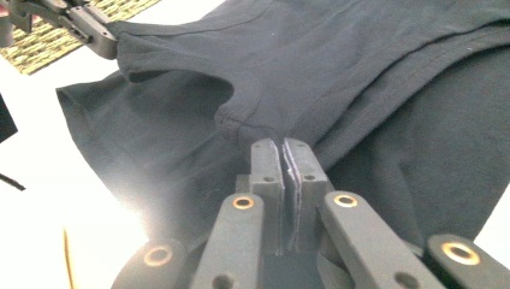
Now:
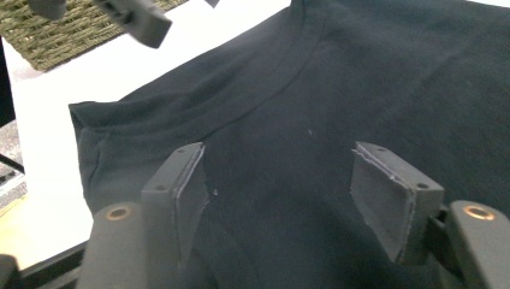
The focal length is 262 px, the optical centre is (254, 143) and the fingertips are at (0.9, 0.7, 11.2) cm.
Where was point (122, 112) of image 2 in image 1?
[97, 86]
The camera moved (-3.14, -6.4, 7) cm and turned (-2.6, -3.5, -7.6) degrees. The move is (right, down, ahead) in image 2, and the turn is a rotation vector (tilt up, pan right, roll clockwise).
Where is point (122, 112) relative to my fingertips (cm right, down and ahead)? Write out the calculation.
In image 1: (97, 86)
Lens distortion: small
With the camera's turn undone = (97, 86) rotated by (2.6, 3.5, 7.6) degrees = (126, 57)
Shift in y = 57 - 112 = -55 px
Pixels from centre = 57 - 143 = -86 px
Depth = (focal length * move down - pixels from centre * move ahead) / shift = (262 * (-6.4) - (-86) * 7) / (-55) = (-1676.8 - (-602)) / (-55) = -1074.8 / (-55) = 19.5 cm
Right of the camera = (x - centre x) * depth / focal length = (122 - 254) * 19.5 / 262 = -9.8 cm
Down from the camera = (y - centre y) * depth / focal length = (112 - 143) * 19.5 / 262 = -2.3 cm
From the fingertips = (right, down, depth) - fingertips = (-9.8, -2.3, 19.5) - (0.9, 0.7, 11.2) = (-10.7, -3.0, 8.3) cm
Between the fingers? no
